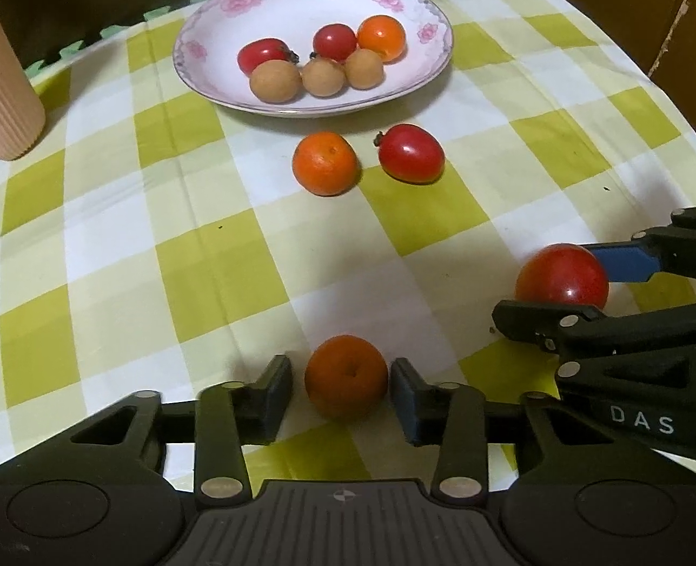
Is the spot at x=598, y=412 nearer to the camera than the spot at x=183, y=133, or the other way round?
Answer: The spot at x=598, y=412 is nearer the lens.
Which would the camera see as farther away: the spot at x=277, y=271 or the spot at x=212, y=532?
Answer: Probably the spot at x=277, y=271.
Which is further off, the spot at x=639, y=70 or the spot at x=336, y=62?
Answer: That would be the spot at x=639, y=70.
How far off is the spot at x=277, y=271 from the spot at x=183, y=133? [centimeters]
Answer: Somewhere around 11.4 centimeters.
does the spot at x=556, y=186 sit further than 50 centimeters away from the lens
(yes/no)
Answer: No.
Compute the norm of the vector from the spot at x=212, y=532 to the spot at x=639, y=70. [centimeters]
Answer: ~43.3 centimeters
